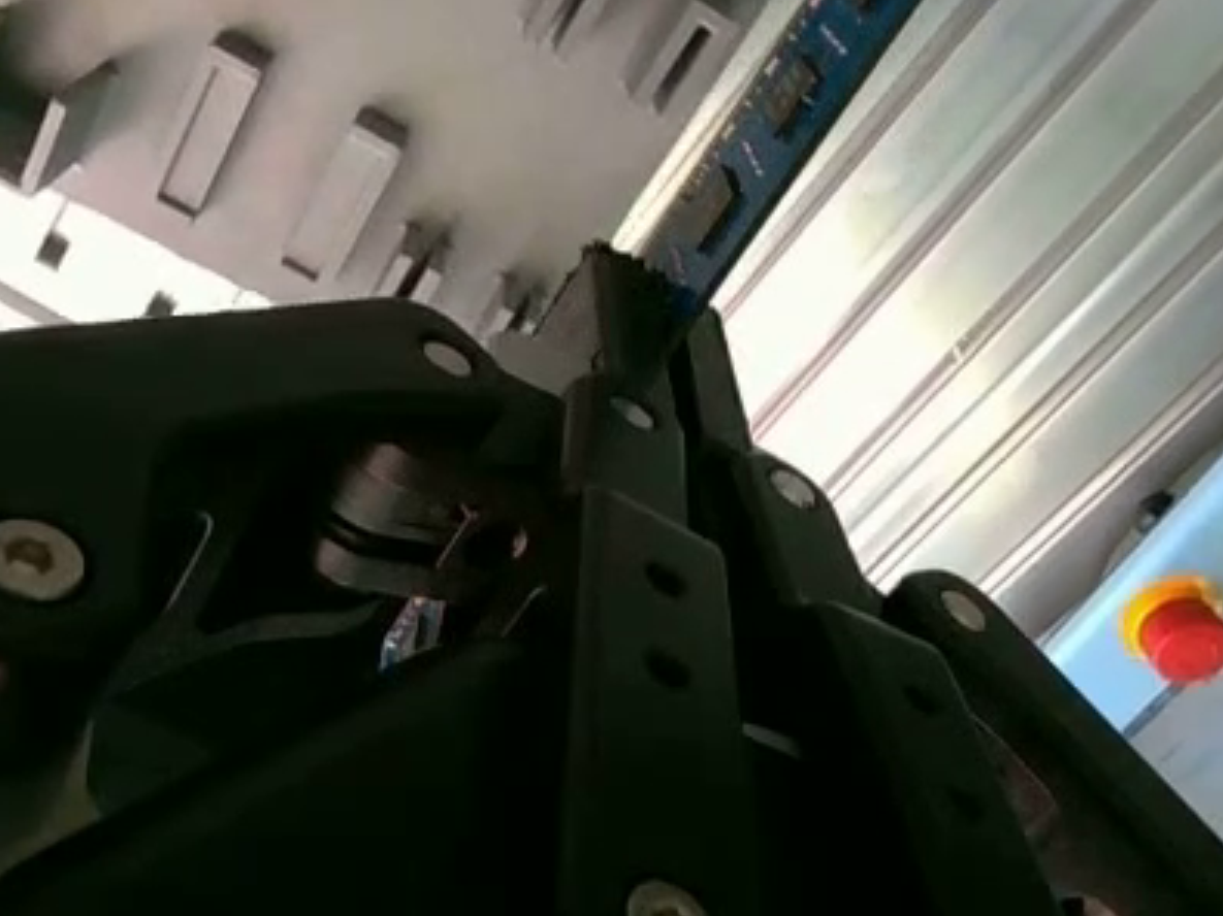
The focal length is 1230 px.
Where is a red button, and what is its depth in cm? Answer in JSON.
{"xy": [1184, 639], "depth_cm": 41.5}
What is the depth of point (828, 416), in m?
0.439
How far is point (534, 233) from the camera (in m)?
0.398
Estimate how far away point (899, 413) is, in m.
0.437
